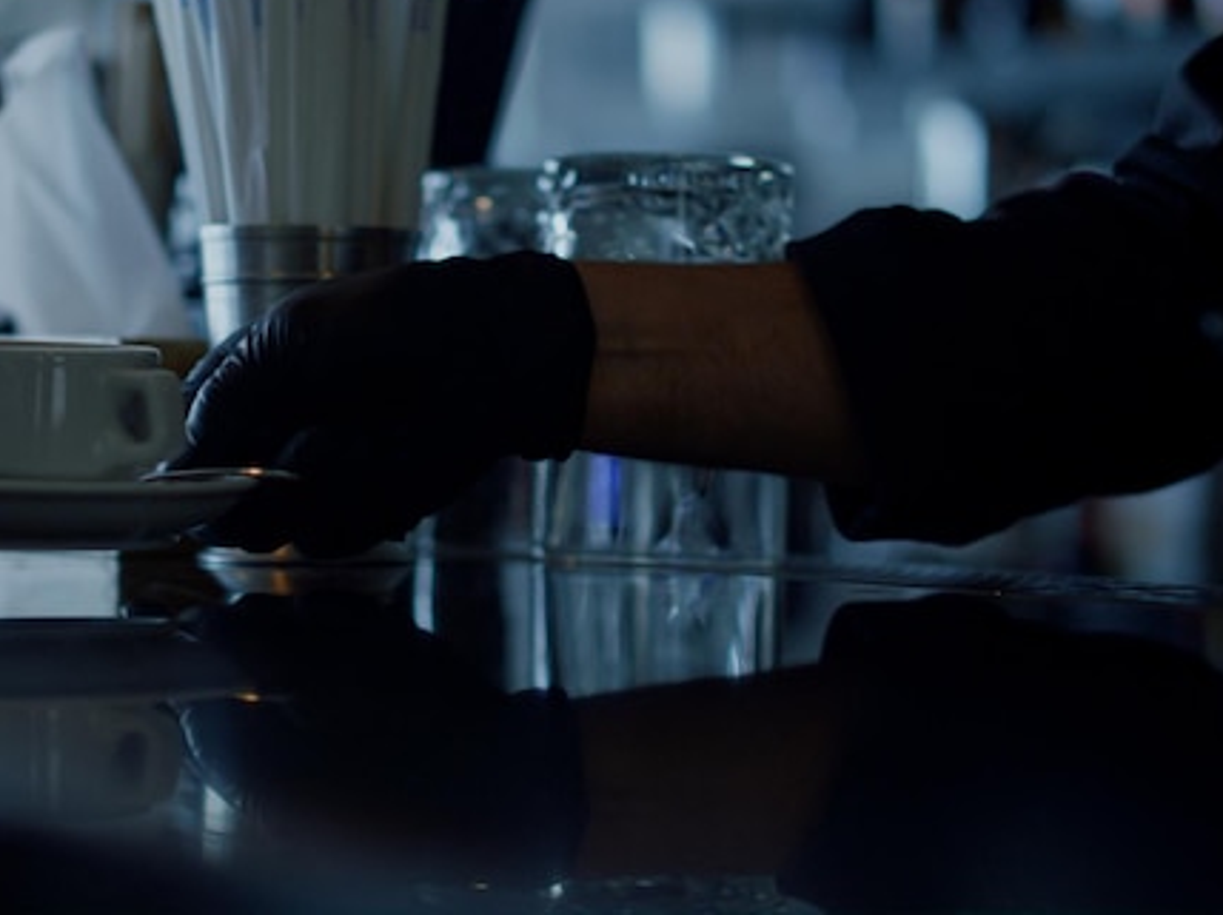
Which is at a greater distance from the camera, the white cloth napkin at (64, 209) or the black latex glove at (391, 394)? the white cloth napkin
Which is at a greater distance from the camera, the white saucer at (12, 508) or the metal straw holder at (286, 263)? the metal straw holder
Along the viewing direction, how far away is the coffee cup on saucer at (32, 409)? 103.5 centimeters
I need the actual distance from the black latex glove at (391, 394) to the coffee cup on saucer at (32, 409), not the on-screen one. 12.5 centimeters
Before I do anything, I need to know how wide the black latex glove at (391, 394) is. 8.0 centimeters
